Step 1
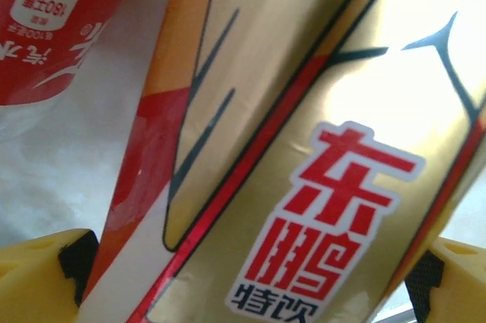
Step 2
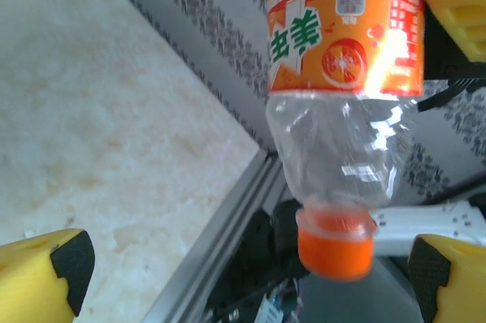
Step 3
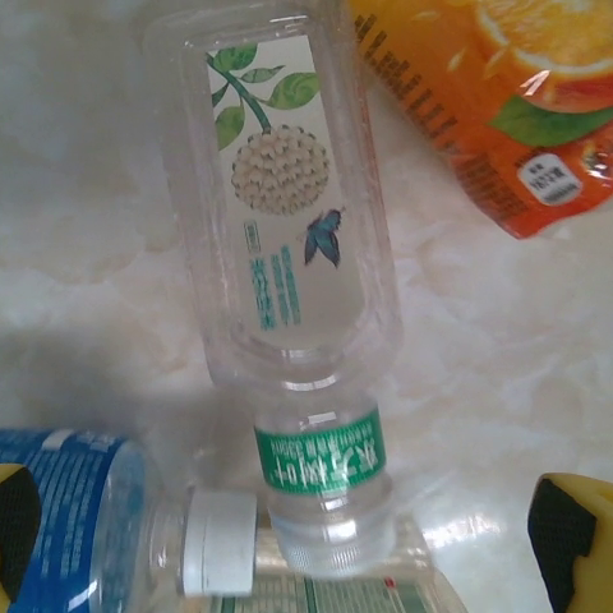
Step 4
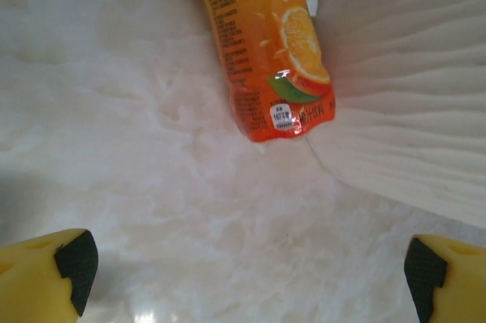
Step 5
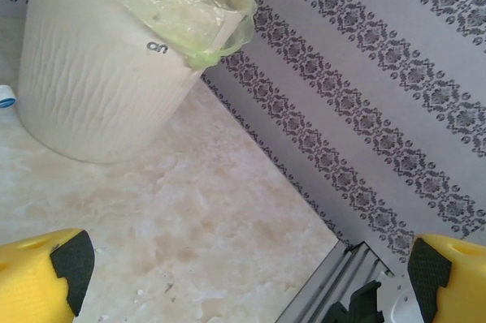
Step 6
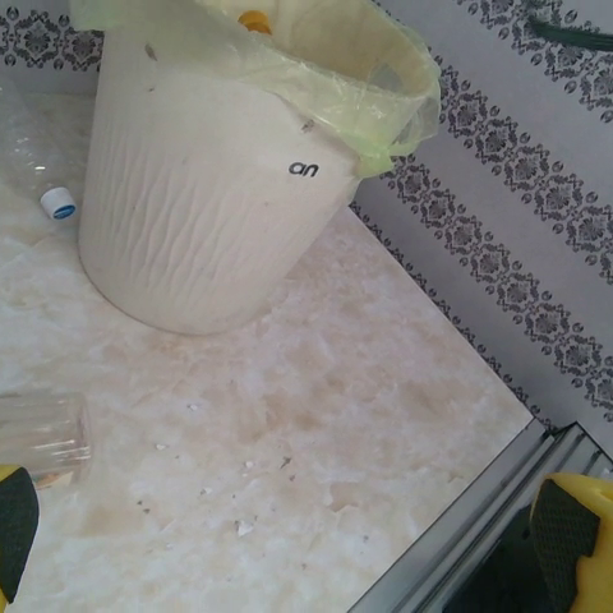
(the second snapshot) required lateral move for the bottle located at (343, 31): Right
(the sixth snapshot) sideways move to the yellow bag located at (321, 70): 2.2 cm right
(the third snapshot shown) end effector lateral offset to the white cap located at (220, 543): 1.9 cm left
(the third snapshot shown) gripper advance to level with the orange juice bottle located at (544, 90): 6.9 cm
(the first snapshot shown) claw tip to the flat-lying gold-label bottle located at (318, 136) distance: 5.4 cm
